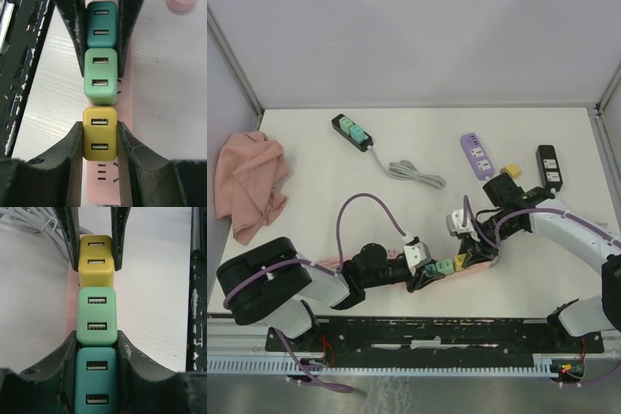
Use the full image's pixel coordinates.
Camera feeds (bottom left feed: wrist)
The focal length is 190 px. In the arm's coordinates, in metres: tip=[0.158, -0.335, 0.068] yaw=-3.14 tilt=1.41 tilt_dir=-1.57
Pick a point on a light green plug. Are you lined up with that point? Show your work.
Light green plug: pixel (96, 317)
Where the gripper would land if lowered vertically: (98, 334)
Gap right in the image ~ -0.001 m
Gap up in the image ~ -0.003 m
Image right, in the arm's axes = (cos(yaw), sin(yaw)) = (cos(-3.14), sin(-3.14)) = (-1.000, -0.002)
Image up, in the arm's axes = (-sin(yaw), cos(yaw)) = (0.002, -1.000)
Move = gap right * image right + gap up * image up = -0.001 * (-1.000, -0.002) + (-0.003) * (0.002, -1.000) = (0.001, 0.003) m
Target = tip + move = (0.158, -0.335) + (0.001, 0.003) = (0.159, -0.332) m
Length of the move = sqrt(0.001**2 + 0.003**2) = 0.003 m
Lined up (within 0.02 m)? 0.003 < 0.02, so yes
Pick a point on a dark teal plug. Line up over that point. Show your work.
Dark teal plug: pixel (95, 379)
Where the gripper would land if lowered vertically: (98, 334)
Gap right in the image ~ -0.002 m
Gap up in the image ~ -0.040 m
Image right, in the arm's axes = (cos(yaw), sin(yaw)) = (cos(-3.14), sin(-3.14)) = (-1.000, -0.002)
Image up, in the arm's axes = (-sin(yaw), cos(yaw)) = (0.002, -1.000)
Move = gap right * image right + gap up * image up = -0.002 * (-1.000, -0.002) + (-0.040) * (0.002, -1.000) = (0.002, 0.040) m
Target = tip + move = (0.158, -0.335) + (0.002, 0.040) = (0.160, -0.295) m
Length of the move = sqrt(0.002**2 + 0.040**2) = 0.040 m
Lined up already (within 0.02 m)? 0.040 >= 0.02, so no
